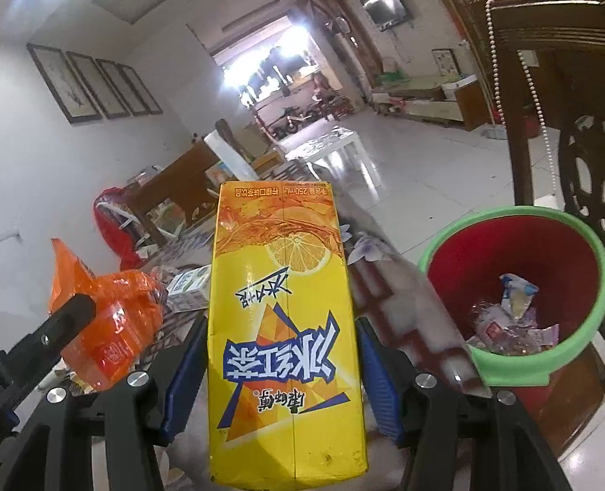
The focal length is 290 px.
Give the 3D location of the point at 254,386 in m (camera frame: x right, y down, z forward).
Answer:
(-0.016, 0.049, 0.092)

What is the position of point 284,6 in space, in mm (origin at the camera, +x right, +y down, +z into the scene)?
(-224, -4254, 3912)

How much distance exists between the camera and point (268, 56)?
14.985ft

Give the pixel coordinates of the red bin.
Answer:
[580,234]

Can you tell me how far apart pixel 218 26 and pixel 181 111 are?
167.2 centimetres

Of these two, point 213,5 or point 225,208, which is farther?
point 213,5

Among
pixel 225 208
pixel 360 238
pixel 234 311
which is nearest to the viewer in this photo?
pixel 234 311

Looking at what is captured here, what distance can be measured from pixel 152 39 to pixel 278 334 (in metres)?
3.798

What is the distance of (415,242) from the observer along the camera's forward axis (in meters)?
1.417

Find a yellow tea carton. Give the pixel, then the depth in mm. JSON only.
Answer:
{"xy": [282, 320], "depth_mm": 105}

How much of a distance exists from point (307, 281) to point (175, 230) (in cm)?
85.8

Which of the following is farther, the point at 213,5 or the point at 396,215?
the point at 213,5

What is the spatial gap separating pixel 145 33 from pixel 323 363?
3.570 metres

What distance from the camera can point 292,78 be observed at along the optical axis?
480.7 centimetres

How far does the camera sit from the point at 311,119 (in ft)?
16.127

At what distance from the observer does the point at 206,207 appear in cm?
86.1

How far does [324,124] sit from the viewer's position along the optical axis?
4.711 m

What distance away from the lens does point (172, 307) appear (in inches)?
16.19

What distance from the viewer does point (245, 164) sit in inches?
31.27
